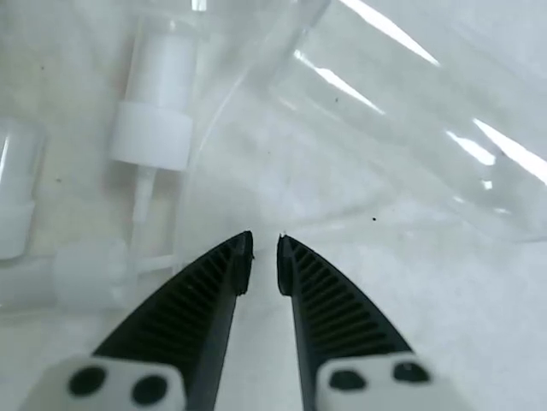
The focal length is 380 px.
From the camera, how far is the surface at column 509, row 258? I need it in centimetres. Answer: 15.6
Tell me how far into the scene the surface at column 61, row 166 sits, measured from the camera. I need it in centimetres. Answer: 13.9
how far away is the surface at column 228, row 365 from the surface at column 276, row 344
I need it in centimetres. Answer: 2.1
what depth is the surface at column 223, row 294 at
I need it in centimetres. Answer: 11.0
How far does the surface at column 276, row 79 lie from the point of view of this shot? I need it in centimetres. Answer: 14.1
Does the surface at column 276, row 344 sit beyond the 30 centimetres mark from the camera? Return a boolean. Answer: false
